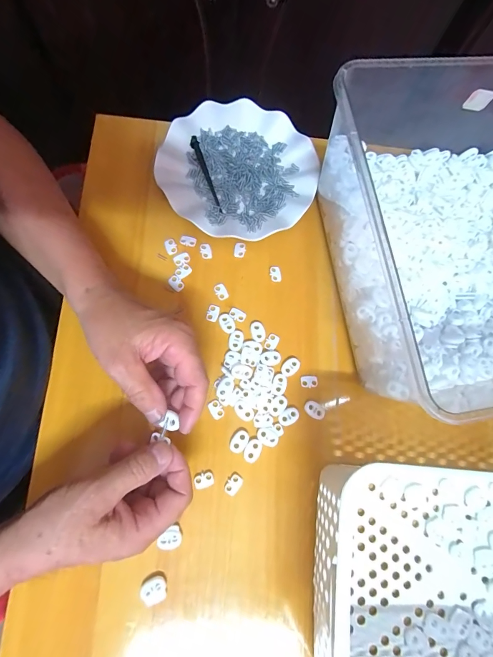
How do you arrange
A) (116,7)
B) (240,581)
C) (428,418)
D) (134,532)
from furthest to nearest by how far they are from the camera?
(116,7)
(428,418)
(240,581)
(134,532)

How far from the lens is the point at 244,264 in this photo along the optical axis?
0.382 meters

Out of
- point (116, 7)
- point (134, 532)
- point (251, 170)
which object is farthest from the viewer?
point (116, 7)

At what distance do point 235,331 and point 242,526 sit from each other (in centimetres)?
19.1

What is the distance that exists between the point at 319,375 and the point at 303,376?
1.8 cm

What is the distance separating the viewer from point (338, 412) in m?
0.351

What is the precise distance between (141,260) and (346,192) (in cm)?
23.1

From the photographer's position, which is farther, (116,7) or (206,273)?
(116,7)

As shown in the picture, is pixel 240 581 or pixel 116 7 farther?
pixel 116 7

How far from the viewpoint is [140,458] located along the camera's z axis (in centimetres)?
25.2

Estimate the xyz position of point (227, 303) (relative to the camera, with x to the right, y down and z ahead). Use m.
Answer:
(-0.021, -0.028, 0.368)

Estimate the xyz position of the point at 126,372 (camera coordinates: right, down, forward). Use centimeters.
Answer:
(-9.3, 3.4, 25.6)

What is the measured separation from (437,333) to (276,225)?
0.210 m

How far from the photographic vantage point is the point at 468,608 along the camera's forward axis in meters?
0.314

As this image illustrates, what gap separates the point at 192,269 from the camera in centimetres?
37.4

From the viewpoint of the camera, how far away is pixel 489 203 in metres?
0.401

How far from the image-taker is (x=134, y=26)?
1.744 feet

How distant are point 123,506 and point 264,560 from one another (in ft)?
0.490

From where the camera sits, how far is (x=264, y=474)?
0.327 metres

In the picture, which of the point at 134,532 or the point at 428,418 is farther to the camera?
the point at 428,418

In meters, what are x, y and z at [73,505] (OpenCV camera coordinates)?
(-0.119, 0.121, 0.226)

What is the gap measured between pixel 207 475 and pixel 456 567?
10.20 inches

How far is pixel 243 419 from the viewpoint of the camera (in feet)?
1.110
